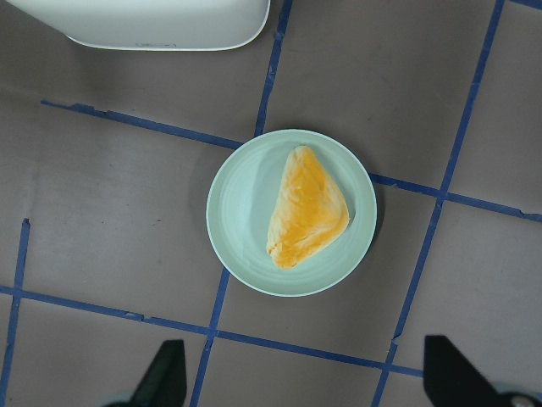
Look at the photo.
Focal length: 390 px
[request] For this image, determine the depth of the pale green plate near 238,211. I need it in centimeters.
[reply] 47.0 centimeters
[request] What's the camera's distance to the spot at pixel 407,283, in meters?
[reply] 0.502 meters
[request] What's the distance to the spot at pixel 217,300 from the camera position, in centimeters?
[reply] 49.5 centimeters
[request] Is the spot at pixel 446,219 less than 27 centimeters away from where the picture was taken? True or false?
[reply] False
